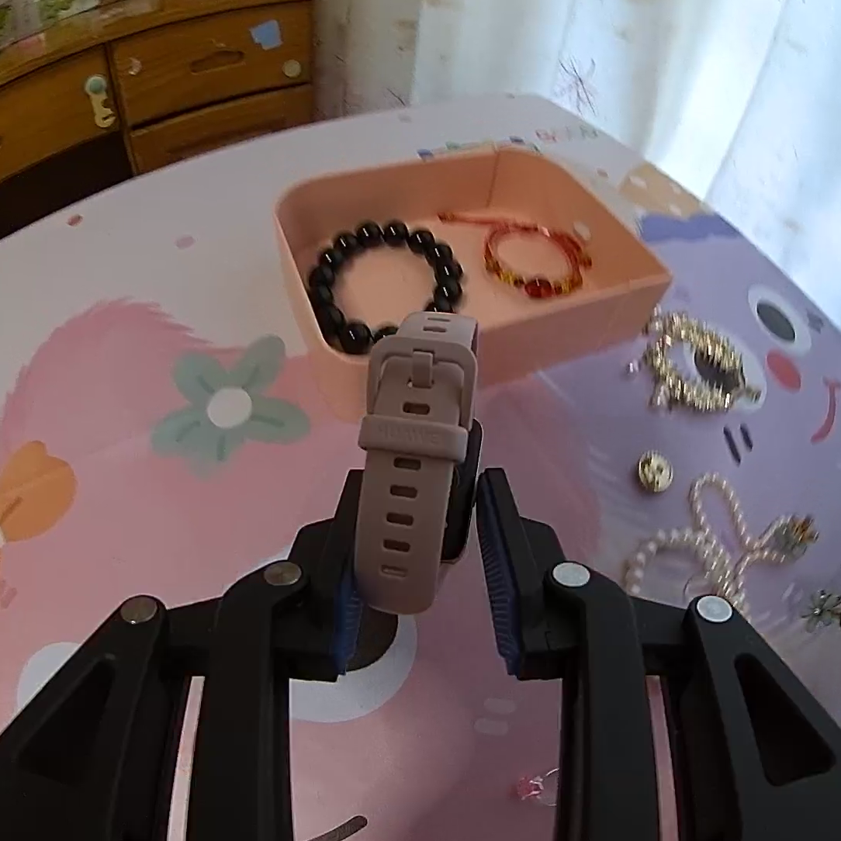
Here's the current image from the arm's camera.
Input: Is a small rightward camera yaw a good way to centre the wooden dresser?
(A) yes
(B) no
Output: B
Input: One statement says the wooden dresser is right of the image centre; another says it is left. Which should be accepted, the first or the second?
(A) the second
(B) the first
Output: A
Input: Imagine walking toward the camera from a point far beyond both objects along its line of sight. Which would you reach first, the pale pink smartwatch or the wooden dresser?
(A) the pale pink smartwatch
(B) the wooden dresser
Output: B
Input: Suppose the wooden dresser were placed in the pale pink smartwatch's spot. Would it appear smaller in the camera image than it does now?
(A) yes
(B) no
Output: B
